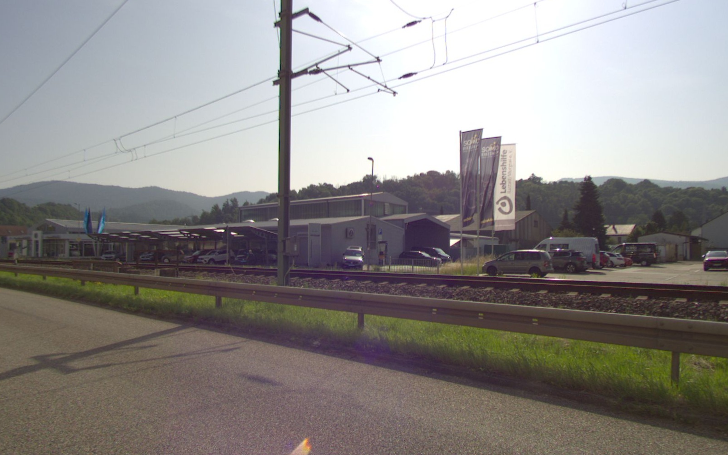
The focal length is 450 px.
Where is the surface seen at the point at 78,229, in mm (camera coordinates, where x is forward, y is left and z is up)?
(76726, 48967, -287)

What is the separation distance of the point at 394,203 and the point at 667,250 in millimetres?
39342

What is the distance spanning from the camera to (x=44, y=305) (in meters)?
11.8

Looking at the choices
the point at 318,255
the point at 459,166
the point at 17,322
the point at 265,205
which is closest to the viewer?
the point at 17,322

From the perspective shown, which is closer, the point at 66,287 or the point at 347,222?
the point at 66,287

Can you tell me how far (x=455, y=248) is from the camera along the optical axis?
67.1 m

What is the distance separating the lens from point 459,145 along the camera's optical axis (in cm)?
2934

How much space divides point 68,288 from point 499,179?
26800mm

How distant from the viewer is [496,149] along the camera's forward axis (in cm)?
3029

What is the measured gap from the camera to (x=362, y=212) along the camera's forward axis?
55799mm

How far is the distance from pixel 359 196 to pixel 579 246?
2712cm

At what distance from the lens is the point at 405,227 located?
5199 centimetres

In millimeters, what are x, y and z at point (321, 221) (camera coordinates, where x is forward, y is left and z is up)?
(47502, 4427, 650)

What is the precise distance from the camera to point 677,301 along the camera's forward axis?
816 cm

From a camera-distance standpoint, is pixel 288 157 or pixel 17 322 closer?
pixel 17 322

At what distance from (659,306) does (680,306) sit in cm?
31

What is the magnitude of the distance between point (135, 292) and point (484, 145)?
24.7m

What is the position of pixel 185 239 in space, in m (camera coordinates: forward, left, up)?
(55.28, 21.96, -1.44)

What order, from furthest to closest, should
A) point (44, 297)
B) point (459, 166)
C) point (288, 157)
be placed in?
point (459, 166) > point (44, 297) > point (288, 157)

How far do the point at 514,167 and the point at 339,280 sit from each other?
22250mm

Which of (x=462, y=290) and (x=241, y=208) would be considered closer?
(x=462, y=290)

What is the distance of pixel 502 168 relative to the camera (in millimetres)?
32485

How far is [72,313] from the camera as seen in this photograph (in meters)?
10.3
